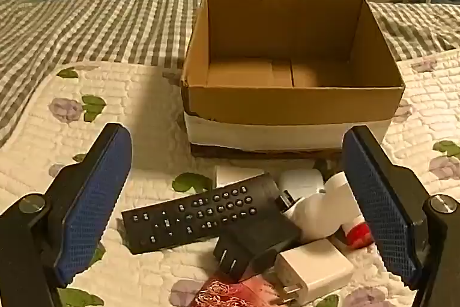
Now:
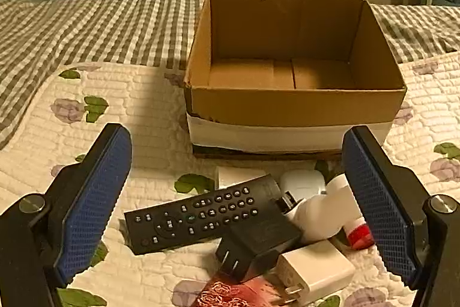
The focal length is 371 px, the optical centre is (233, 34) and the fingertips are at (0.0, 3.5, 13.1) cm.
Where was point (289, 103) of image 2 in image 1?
[287, 101]
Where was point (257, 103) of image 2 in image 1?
[256, 101]
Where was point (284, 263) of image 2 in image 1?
[282, 262]
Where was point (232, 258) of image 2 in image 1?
[229, 257]
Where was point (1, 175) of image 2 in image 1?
out of view
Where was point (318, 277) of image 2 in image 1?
[317, 276]
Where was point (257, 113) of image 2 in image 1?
[251, 112]
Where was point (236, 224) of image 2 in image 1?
[234, 223]
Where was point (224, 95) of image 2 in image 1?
[222, 94]
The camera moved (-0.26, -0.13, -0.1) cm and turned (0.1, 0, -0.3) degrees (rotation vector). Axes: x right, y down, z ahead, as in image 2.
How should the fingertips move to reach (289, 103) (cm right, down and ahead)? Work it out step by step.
In image 1: (287, 101)
Lens distortion: small
With the camera's turn undone = (287, 101) rotated by (-0.1, 0, 0.3) degrees = (287, 102)
Disparity in x = 287 − 289 = -2 px, too small to triangulate
Estimated depth ≈ 33.0 cm
Right of the camera = (x − centre x) × depth / focal length = (289 − 233) × 33.0 / 371 = 5.0 cm
Down from the camera = (y − centre y) × depth / focal length = (103 − 34) × 33.0 / 371 = 6.1 cm
From the fingertips = (right, down, depth) − fingertips = (5.0, 6.1, 33.0) − (0.0, 3.5, 13.1) = (5.0, 2.6, 19.9) cm
Would closing now pinch that exact spot? no
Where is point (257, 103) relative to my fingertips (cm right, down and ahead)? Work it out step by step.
In image 1: (256, 101)
Lens distortion: small
With the camera's turn undone = (256, 101) rotated by (-0.1, 0, 0.3) degrees = (256, 102)
Disparity in x = 256 − 257 = -1 px, too small to triangulate
Estimated depth ≈ 33.0 cm
Right of the camera = (x − centre x) × depth / focal length = (257 − 233) × 33.0 / 371 = 2.1 cm
Down from the camera = (y − centre y) × depth / focal length = (103 − 34) × 33.0 / 371 = 6.1 cm
From the fingertips = (right, down, depth) − fingertips = (2.1, 6.1, 33.0) − (0.0, 3.5, 13.1) = (2.1, 2.6, 19.9) cm
Would closing now pinch that exact spot? no
